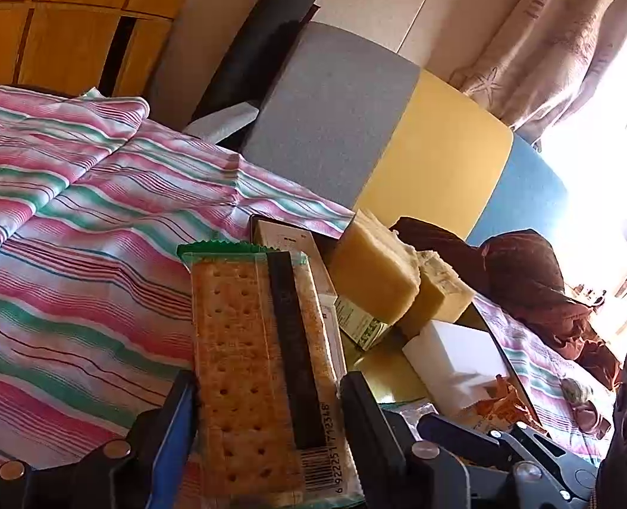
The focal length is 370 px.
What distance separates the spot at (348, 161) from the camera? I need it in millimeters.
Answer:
1060 mm.
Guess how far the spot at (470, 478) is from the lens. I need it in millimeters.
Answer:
70 mm.
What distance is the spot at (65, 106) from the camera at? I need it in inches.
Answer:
16.7 in.
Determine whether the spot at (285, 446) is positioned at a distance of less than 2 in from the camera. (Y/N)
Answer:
N.
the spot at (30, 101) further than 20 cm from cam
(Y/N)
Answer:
Y.
